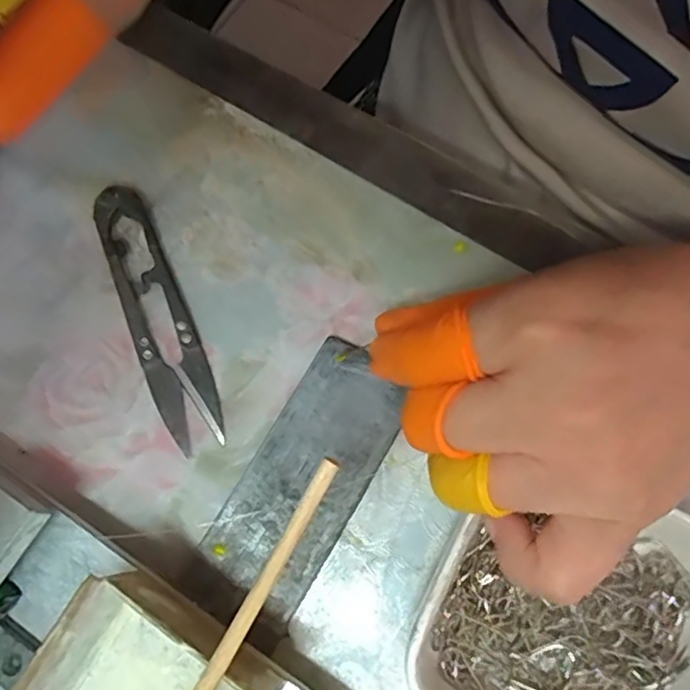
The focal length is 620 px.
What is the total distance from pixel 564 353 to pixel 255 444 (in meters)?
0.111

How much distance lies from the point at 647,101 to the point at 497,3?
66mm

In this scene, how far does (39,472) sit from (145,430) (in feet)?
0.123

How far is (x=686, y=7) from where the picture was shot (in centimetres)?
16.3

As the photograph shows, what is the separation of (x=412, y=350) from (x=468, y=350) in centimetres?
1.8

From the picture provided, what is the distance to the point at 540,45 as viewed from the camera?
0.220m

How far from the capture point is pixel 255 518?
20.3 cm

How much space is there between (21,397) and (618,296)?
197 millimetres

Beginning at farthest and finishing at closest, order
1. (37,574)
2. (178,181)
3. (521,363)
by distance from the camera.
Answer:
1. (178,181)
2. (37,574)
3. (521,363)

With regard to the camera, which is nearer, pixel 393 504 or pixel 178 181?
pixel 393 504

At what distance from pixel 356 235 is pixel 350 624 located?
0.445ft

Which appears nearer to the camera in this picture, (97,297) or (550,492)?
(550,492)

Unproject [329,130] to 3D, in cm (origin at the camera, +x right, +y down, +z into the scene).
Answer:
(-0.6, -8.7, 25.1)

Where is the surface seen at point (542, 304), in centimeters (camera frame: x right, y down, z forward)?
(4.8, -1.0, 15.1)

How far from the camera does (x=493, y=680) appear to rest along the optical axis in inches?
7.00

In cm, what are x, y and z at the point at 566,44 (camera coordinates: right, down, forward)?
(7.5, -10.2, 20.9)

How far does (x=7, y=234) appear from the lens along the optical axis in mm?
239

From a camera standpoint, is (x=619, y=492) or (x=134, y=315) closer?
(x=619, y=492)

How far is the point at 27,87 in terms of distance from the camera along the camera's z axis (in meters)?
0.163

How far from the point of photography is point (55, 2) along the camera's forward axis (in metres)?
0.156

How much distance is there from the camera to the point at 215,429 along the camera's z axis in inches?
8.43

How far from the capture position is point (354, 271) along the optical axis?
22.9cm

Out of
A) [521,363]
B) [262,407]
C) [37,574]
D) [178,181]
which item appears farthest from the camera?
[178,181]
